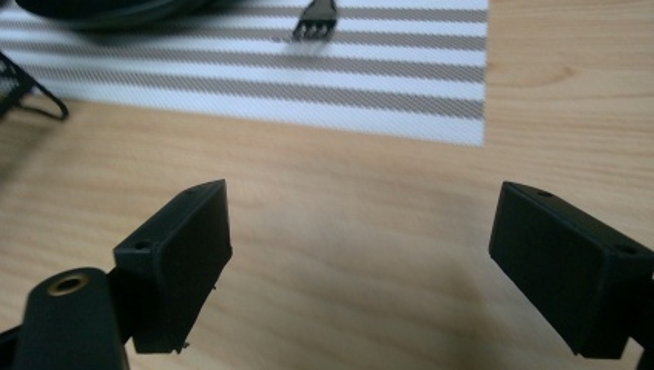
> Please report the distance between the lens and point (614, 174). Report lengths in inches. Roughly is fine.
approximately 5 inches
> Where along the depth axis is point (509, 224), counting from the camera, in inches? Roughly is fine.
approximately 3 inches
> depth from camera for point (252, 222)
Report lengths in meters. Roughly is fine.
approximately 0.14 meters
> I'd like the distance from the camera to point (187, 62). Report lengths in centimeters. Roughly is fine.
approximately 20 centimeters
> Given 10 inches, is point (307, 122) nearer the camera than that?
yes
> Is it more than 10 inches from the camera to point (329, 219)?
no
